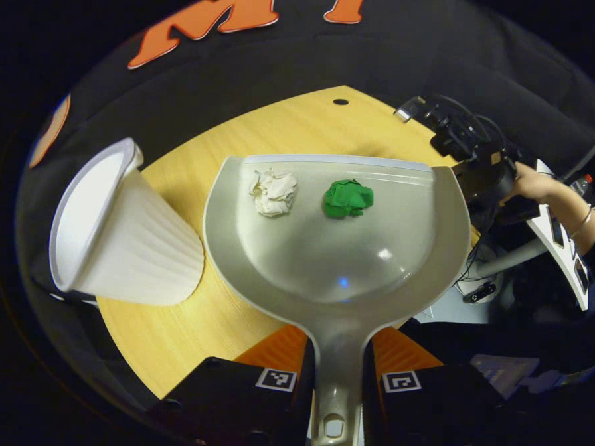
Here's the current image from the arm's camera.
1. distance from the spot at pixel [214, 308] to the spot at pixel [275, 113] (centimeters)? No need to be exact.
They're about 66 cm apart.
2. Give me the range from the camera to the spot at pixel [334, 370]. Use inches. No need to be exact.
Estimated at 3 in.
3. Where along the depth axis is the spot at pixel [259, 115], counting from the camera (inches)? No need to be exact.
Its depth is about 25 in.
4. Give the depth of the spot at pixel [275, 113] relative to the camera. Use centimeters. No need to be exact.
The spot at pixel [275, 113] sits about 63 cm away.
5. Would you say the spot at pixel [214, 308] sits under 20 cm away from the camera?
no
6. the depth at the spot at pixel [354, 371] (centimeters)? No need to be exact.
It's 8 cm away.
